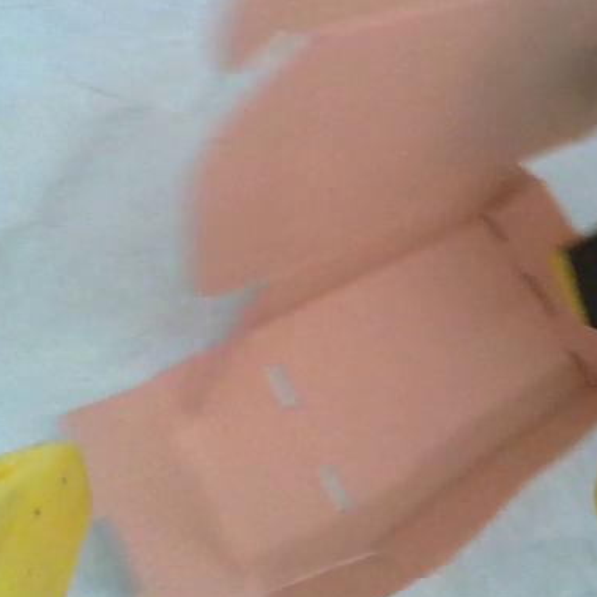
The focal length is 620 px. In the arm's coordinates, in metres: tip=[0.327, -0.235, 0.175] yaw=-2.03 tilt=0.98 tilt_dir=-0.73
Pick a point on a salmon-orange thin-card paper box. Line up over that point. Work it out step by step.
Salmon-orange thin-card paper box: at (410, 364)
Spot straight below the gripper: (182, 520)
Error right in the image ≈ 0.094 m
Error up in the image ≈ 0.065 m
Image right, in the arm's axes = (cos(yaw), sin(yaw)) = (cos(-2.03), sin(-2.03)) = (-0.443, -0.896)
Image up, in the arm's axes = (-sin(yaw), cos(yaw)) = (0.896, -0.443)
Move = error right × image right + error up × image up = 0.094 × (-0.443, -0.896) + 0.065 × (0.896, -0.443) = (0.017, -0.113) m
Goal = tip + move = (0.327, -0.235) + (0.017, -0.113) = (0.344, -0.348) m
Distance to move = √(0.017² + (-0.113)²) = 0.114 m
Already lined up (within 0.02 m)? 0.114 ≥ 0.02, so no
